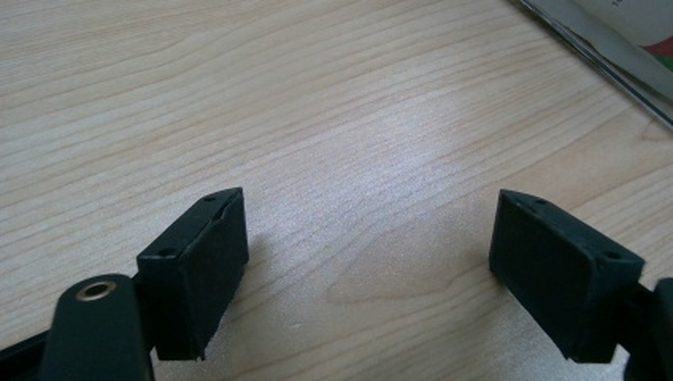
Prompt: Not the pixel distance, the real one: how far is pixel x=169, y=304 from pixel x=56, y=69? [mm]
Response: It comes to 138 mm.

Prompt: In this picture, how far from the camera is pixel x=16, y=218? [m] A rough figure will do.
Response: Looks like 0.11 m.

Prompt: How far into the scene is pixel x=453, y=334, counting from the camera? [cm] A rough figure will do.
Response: Estimated at 10 cm.

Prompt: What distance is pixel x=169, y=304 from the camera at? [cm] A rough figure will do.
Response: 6 cm, roughly.

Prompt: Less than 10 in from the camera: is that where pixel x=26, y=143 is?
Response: Yes.

